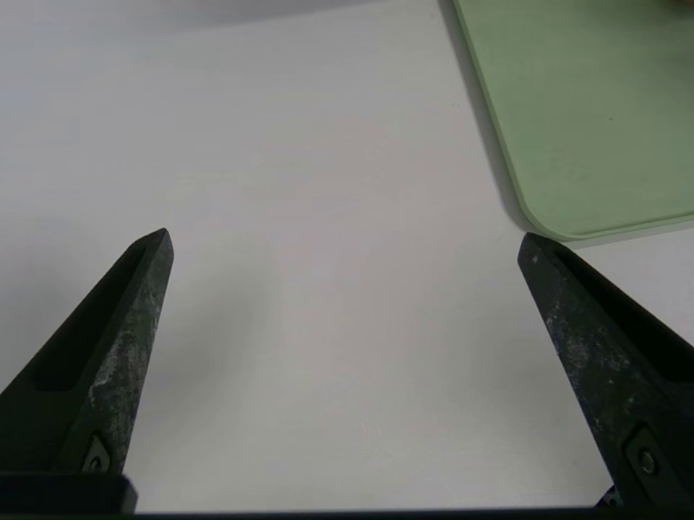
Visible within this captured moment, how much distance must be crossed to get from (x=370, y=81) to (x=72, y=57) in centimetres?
23.2

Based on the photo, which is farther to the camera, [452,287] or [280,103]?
[280,103]

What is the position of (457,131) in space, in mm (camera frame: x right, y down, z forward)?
(79, -93, 343)

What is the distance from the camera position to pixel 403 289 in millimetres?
308

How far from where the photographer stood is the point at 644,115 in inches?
13.87

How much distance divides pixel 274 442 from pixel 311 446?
0.90 inches

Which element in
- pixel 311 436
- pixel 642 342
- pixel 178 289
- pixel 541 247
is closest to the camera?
pixel 642 342

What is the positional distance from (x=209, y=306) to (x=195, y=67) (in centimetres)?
18.6

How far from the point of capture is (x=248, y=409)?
0.281 m

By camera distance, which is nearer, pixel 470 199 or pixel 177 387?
pixel 177 387

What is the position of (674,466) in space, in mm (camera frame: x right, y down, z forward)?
(52, 33, 77)

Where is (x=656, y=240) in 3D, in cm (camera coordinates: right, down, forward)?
(20.7, -1.3, 32.7)

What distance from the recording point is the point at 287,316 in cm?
29.9

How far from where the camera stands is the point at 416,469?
278mm

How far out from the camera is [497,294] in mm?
310

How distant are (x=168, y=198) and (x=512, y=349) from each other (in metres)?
0.250

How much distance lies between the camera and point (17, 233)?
0.304 meters

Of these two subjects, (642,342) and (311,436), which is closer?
(642,342)

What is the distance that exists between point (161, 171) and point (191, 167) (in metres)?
0.021

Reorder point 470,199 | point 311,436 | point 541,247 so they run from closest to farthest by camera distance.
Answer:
point 541,247
point 311,436
point 470,199

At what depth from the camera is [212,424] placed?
0.277m

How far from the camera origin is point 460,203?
0.327m

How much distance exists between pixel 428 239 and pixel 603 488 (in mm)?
180
